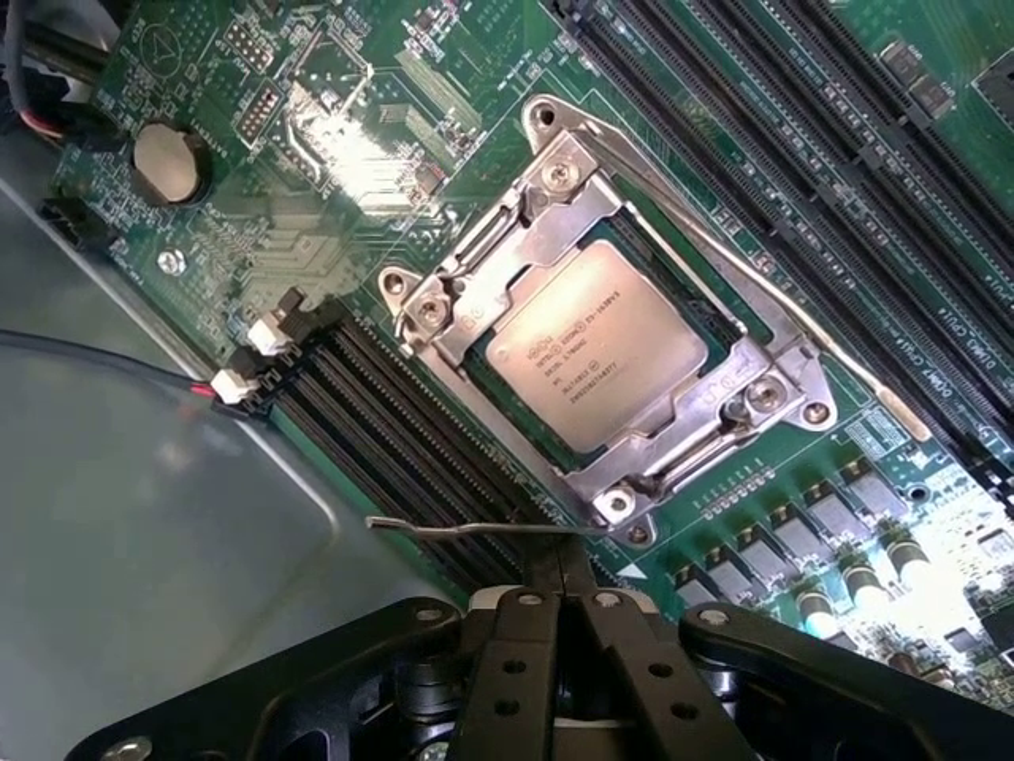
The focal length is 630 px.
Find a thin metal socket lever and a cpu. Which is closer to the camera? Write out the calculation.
Thin metal socket lever: pixel (444, 531), depth ≈ 18.6 cm
Cpu: pixel (594, 365), depth ≈ 15.2 cm
Depths: 15.2 < 18.6
Answer: cpu
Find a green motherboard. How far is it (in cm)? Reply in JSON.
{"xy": [365, 143], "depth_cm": 15.6}
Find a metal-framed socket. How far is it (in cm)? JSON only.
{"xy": [745, 398], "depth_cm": 14.8}
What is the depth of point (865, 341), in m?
0.14
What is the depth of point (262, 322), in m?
0.16
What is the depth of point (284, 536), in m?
0.17
